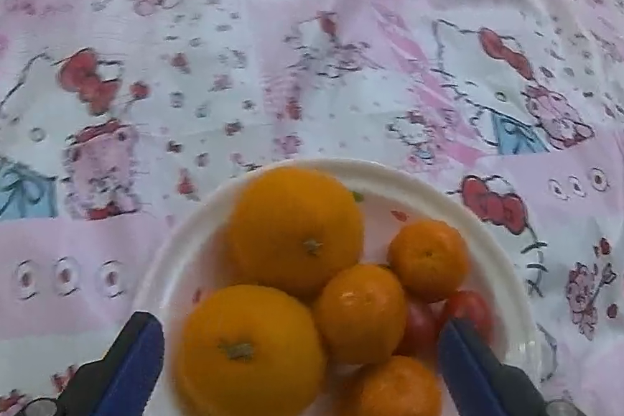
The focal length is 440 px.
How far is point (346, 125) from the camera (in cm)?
27.2
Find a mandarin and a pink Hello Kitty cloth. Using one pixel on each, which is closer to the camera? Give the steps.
Mandarin: at (251, 356), depth ≈ 15.6 cm
Pink Hello Kitty cloth: at (131, 12), depth ≈ 29.6 cm
Compare the depths: 15.6 < 29.6
Answer: mandarin
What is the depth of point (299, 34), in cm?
28.7
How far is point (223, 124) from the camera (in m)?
0.25
